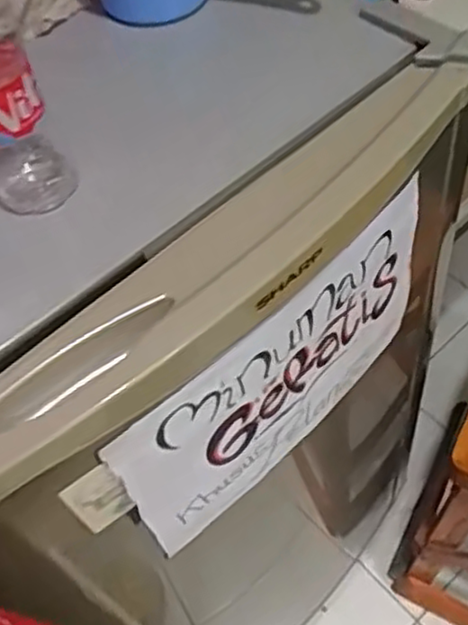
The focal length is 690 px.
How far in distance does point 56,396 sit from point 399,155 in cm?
26.3

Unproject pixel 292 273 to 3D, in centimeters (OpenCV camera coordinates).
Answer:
(3.7, -2.4, 42.2)

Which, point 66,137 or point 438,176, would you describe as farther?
point 438,176

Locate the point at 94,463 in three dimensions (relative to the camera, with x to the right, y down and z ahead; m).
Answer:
(-0.078, 0.085, 0.408)

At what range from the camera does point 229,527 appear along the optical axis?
3.972 feet

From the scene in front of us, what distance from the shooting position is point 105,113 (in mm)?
523

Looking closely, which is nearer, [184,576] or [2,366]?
[2,366]

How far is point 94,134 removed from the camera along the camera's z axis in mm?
493

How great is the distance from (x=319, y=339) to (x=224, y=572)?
0.795 metres

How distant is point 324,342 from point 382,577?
79.8 centimetres

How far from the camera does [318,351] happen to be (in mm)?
528

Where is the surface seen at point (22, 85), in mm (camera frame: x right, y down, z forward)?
(-119, -129, 390)

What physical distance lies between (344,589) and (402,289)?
764mm

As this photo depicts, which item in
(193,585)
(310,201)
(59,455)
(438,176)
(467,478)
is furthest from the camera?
(193,585)

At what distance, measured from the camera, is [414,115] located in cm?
46.9

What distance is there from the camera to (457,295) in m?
1.477

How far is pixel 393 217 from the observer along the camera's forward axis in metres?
0.495

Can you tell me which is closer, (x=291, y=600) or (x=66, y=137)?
(x=66, y=137)

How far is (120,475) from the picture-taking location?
1.413ft

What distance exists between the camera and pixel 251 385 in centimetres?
47.5

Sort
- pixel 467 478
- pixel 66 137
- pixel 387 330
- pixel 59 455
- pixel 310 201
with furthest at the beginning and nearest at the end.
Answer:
pixel 467 478, pixel 387 330, pixel 66 137, pixel 310 201, pixel 59 455

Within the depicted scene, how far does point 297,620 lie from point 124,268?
0.917 meters

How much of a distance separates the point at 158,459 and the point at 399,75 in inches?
12.75
